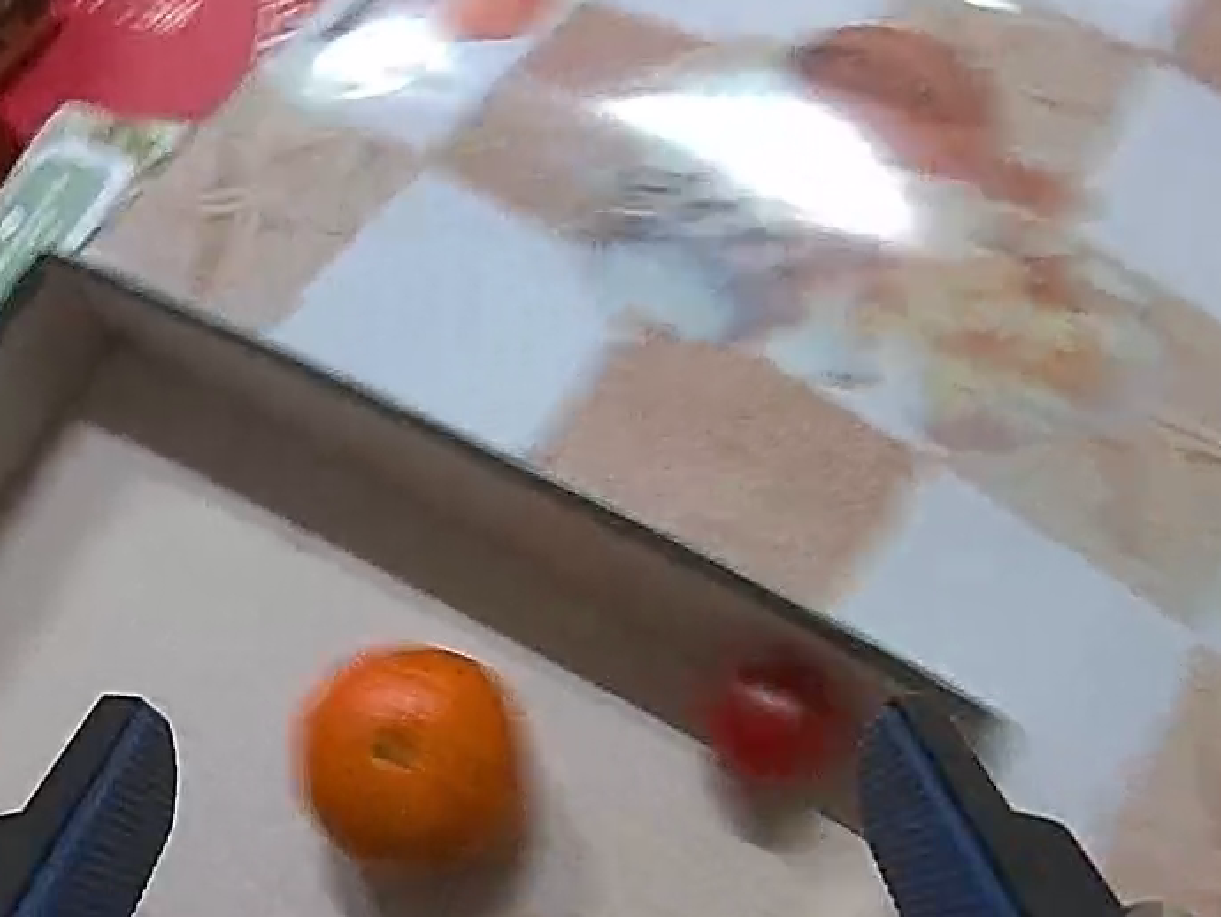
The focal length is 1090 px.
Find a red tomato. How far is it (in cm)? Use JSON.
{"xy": [770, 726], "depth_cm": 16.8}
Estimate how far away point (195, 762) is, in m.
0.198
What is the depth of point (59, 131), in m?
0.481
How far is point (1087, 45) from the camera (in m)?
0.228
